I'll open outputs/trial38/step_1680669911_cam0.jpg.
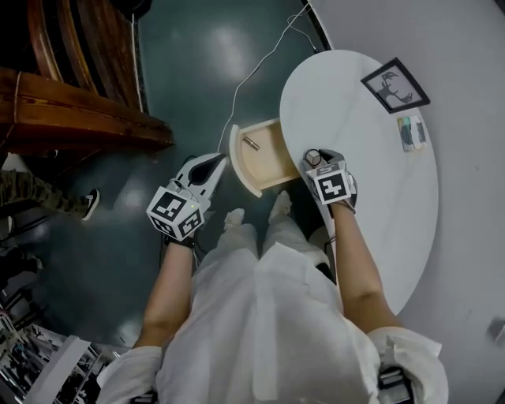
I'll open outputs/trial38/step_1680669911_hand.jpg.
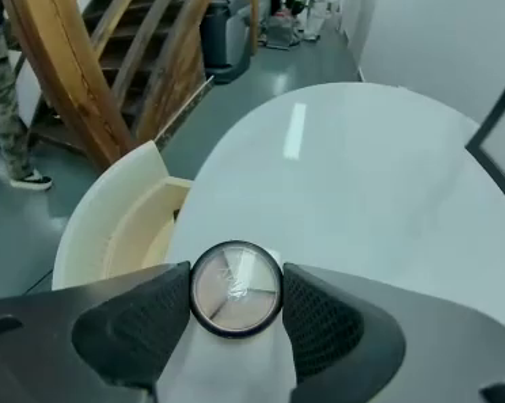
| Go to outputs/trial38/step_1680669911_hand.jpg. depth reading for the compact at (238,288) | 113 mm. |
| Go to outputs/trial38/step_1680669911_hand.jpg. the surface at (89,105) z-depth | 493 mm. |
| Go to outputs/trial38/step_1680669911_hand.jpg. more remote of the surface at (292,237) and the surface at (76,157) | The surface at (76,157). |
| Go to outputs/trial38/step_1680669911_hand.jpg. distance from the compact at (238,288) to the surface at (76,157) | 1646 mm. |
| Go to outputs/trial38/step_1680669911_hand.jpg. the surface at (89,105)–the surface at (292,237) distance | 727 mm. |
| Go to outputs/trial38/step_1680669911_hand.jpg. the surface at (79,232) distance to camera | 212 mm. |
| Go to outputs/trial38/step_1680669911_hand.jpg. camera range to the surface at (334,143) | 197 mm. |
